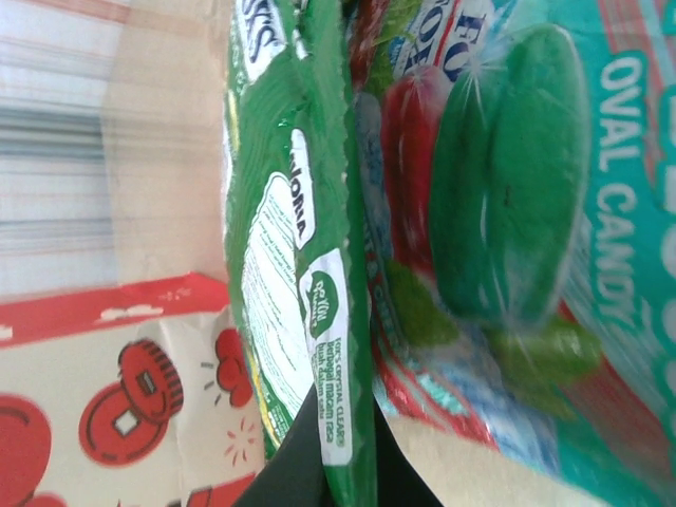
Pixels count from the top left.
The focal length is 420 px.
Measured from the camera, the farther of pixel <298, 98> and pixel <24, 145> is pixel <24, 145>.
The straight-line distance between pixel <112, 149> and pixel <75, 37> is 145 millimeters.
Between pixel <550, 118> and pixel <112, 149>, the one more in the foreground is pixel <550, 118>.
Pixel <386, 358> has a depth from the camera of 111 millimeters.
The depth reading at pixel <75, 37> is 452 millimeters.
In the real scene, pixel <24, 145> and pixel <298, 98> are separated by 705 millimeters, point to point.
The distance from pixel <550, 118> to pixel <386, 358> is 71 millimeters.
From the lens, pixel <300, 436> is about 64 millimeters away.
